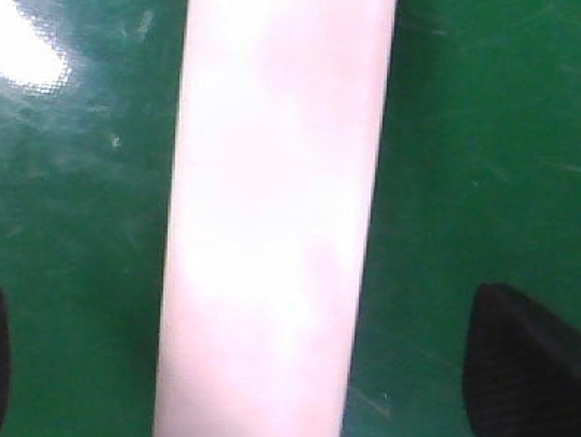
The distance between the lens and point <324, 347> is 147 millimeters.
Measured from the camera, point <255, 331> is 144 millimeters away.
The estimated distance from point <459, 96> to point <324, 347> is 85 millimeters.
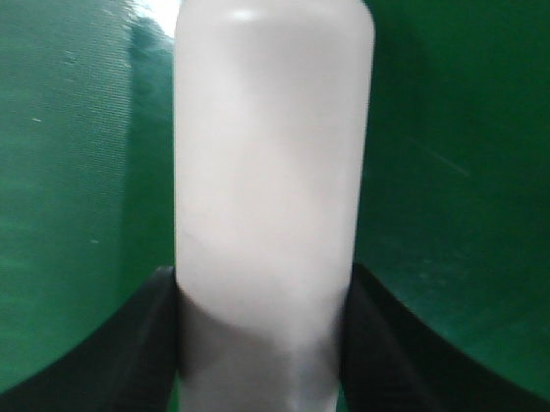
The distance between the lens and point <245, 114> is 93 millimeters.
Measured from the camera, point <17, 71> is 193 millimeters away.
The estimated distance from point <245, 114> to point <107, 41> is 119 millimeters.
